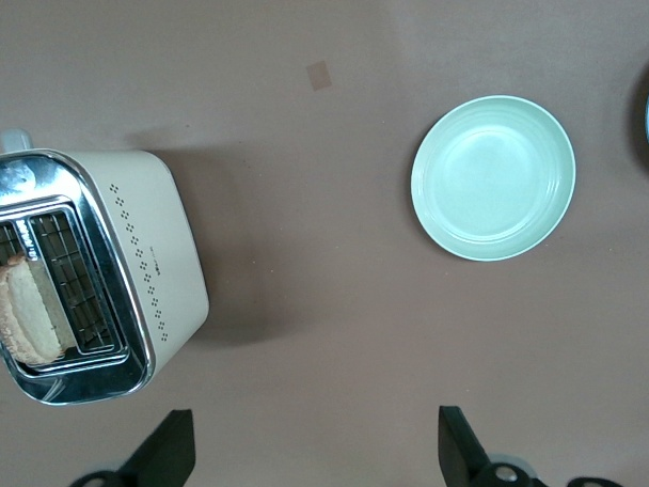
Operator: Suppose you drive the end effector forward by 90 mm. Would you still come up short of the toaster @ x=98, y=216? Write 1 for yes and 0 for no.
Robot: 1
Operator: What is the fingertip distance to the green plate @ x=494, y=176? I need it in millimeters. Answer in a sentence.
Robot: Right now, the green plate is 438 mm from the gripper tips.
Operator: How much should the hand move in the plane normal to the approach direction to point right at the toaster? I need it in millimeters. Answer in a sentence.
Robot: Aligning the claw with the toaster in the gripper frame takes 212 mm left and 84 mm up.
Operator: Which direction and how far sideways to align the fingertips with the slice @ x=36, y=331? I need it in millimeters. Answer in a sentence.
Robot: The lateral shift required before the jaws line up with the slice @ x=36, y=331 is 272 mm left.
